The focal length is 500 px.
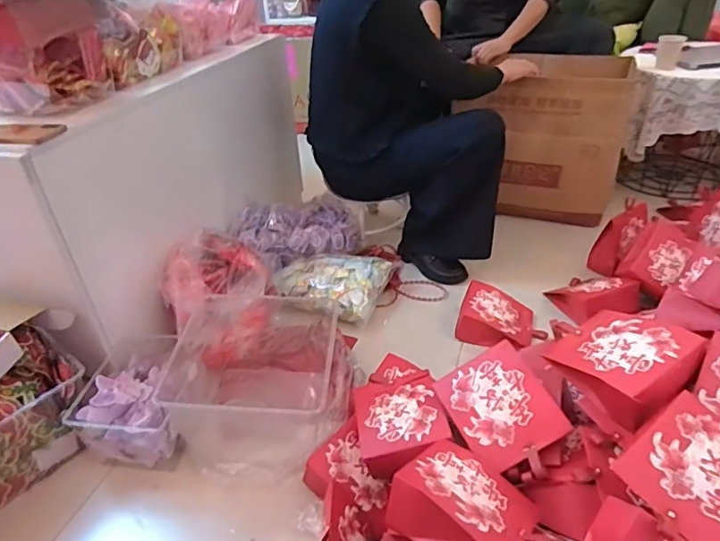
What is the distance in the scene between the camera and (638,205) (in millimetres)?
1419

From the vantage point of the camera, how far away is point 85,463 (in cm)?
99.7

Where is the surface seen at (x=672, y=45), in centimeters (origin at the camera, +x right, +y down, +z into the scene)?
(97.8, -70.7, 165.1)

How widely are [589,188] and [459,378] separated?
100.2cm

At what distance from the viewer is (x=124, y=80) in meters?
1.104

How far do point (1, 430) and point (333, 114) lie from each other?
1041 millimetres

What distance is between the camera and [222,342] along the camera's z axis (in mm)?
1137

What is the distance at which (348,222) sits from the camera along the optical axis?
152.8 centimetres

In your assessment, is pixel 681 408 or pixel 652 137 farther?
pixel 652 137

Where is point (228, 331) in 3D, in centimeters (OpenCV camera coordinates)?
(-30.4, 14.1, 114.4)

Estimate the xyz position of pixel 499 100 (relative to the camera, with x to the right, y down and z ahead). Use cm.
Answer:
(41.9, -51.3, 155.6)

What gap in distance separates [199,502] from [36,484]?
0.338 m

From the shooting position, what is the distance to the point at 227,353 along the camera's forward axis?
1153mm

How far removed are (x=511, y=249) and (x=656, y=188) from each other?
572 millimetres

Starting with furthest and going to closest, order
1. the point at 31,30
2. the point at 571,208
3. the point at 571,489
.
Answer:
the point at 571,208
the point at 31,30
the point at 571,489

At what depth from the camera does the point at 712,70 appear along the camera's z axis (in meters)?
1.570

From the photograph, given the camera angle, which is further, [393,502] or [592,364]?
[592,364]

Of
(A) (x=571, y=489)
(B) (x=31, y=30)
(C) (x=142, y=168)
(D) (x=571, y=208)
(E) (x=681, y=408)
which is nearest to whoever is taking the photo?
(E) (x=681, y=408)

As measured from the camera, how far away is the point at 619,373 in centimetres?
75.7

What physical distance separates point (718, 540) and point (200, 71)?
4.047ft

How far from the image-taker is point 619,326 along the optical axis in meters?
0.847

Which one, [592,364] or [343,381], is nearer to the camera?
[592,364]

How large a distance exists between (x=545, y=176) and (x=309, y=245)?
2.529 feet
